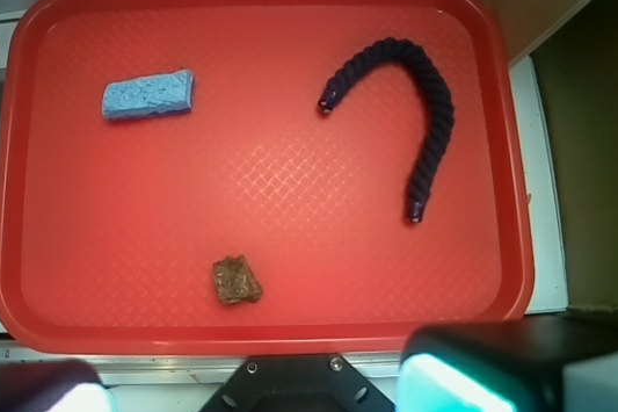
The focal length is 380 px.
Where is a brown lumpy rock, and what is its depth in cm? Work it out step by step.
Pixel: (238, 280)
Opposite edges: (234, 257), (239, 302)
Apparent size = √((239 − 234)² + (302 − 257)²) = 45 px
True size ≈ 3.3 cm
Depth = focal length × true size / apparent size = 380 × 3.3 / 45 = 27.9 cm
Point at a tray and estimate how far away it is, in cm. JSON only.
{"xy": [257, 338], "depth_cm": 27.5}
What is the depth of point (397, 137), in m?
0.306
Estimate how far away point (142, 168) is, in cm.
30.3
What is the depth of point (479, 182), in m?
0.304
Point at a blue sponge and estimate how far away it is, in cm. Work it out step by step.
Pixel: (147, 94)
Opposite edges: (102, 103), (191, 89)
Apparent size = √((191 − 102)² + (103 − 89)²) = 90 px
True size ≈ 7.2 cm
Depth = focal length × true size / apparent size = 380 × 7.2 / 90 = 30.4 cm
